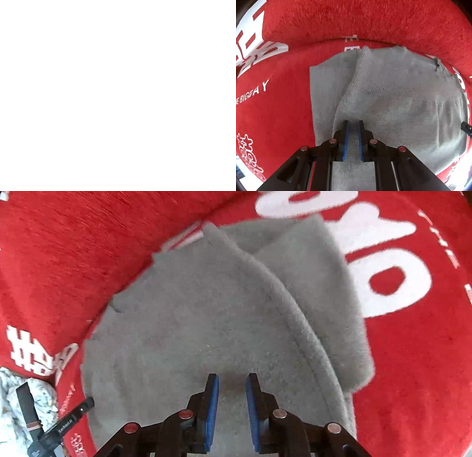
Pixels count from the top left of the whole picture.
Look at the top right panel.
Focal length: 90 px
Query: distance camera the grey garment at (390, 93)
Use inches. A rough figure will do.
Result: 5 inches.
Query: Camera distance of point (380, 81), in inches? A rough figure will do.
Result: 5 inches.
Query: Report the depth value at point (285, 62). Use inches. A rough figure will do.
Result: 6 inches.
